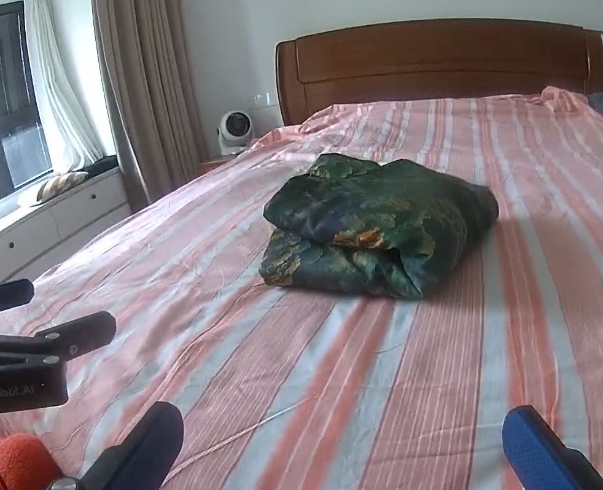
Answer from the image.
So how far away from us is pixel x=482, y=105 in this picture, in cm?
146.0 centimetres

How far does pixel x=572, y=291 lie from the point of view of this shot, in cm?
38.3 centimetres

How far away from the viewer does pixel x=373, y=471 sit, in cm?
24.1 centimetres

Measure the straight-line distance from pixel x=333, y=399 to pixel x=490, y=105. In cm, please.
158.2 centimetres

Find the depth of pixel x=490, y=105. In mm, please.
1451 millimetres

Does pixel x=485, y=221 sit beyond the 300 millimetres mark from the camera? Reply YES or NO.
YES

